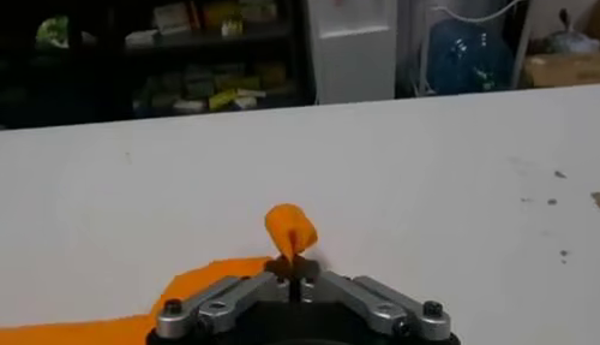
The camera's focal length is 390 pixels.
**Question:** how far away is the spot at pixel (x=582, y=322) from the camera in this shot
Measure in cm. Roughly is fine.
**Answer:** 22

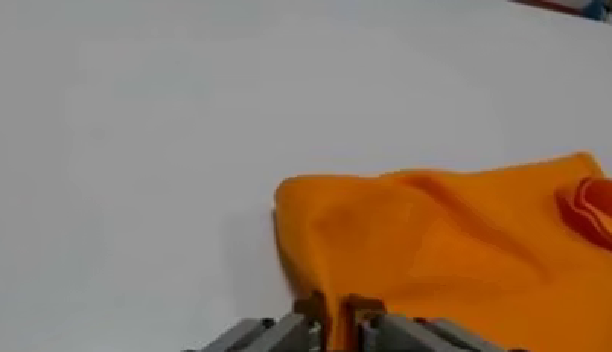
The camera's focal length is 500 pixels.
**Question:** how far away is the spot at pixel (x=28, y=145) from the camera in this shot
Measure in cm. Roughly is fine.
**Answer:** 26

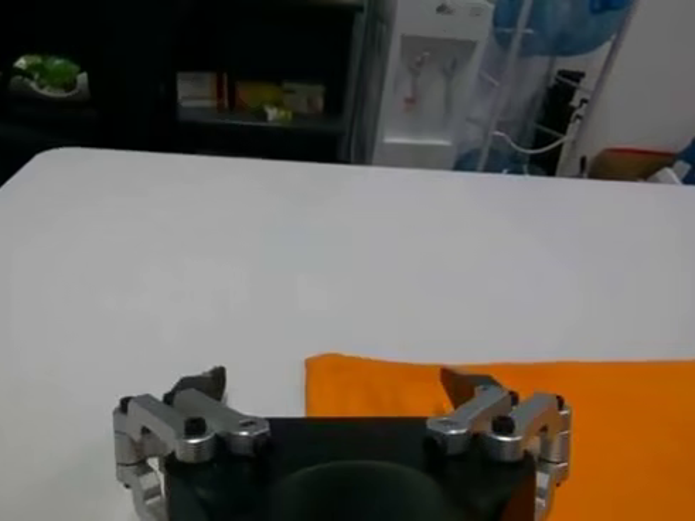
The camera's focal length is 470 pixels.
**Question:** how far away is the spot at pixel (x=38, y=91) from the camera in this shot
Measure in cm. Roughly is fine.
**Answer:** 136

